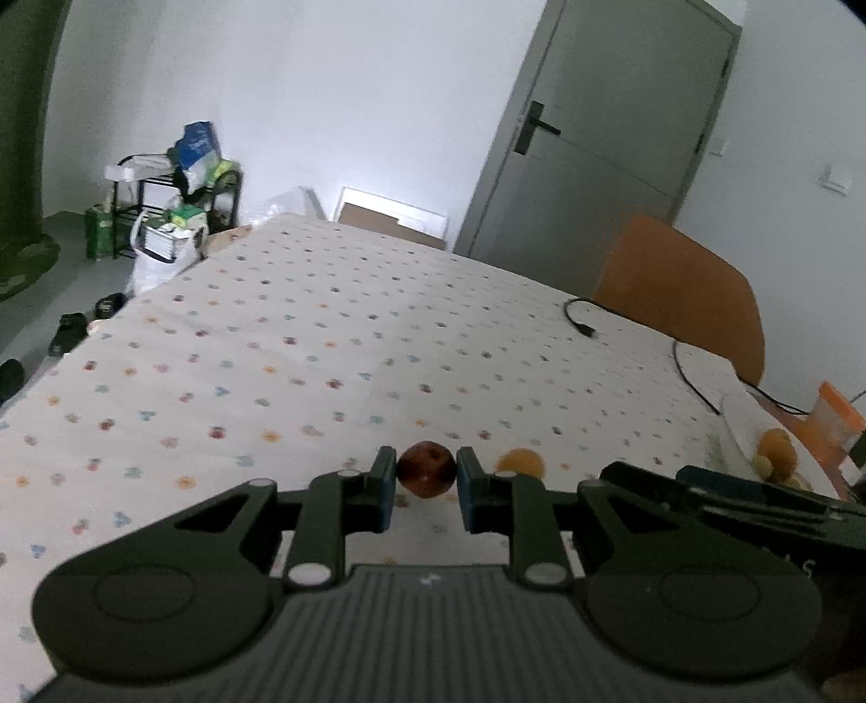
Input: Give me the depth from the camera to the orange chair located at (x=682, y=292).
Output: 689mm
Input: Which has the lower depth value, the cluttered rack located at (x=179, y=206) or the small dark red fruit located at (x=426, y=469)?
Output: The small dark red fruit
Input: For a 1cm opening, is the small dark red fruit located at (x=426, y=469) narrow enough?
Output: No
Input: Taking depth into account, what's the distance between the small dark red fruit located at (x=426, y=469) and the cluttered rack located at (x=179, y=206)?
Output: 1675mm
